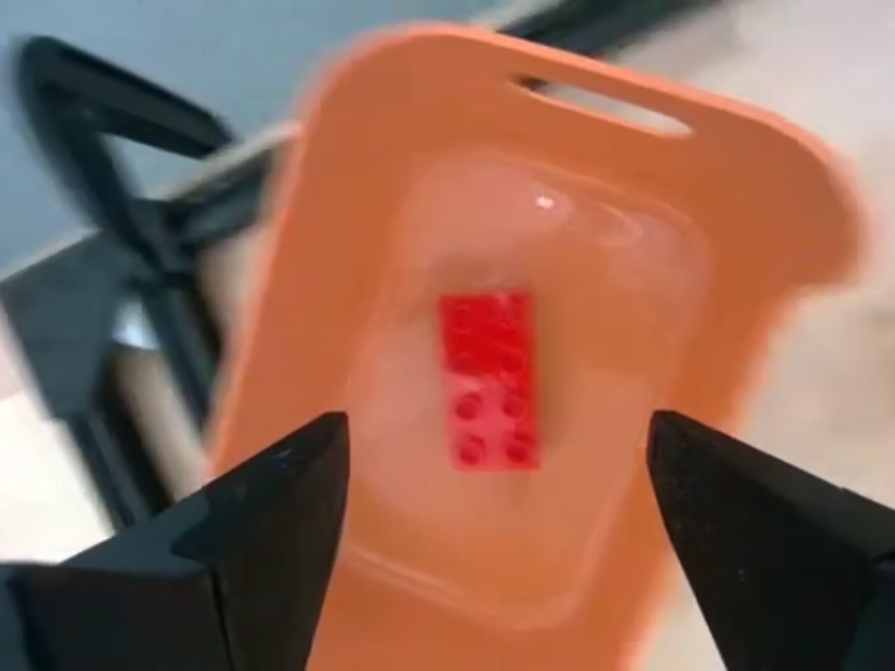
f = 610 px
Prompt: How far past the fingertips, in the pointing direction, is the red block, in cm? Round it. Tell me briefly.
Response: Roughly 9cm ahead of the tips.

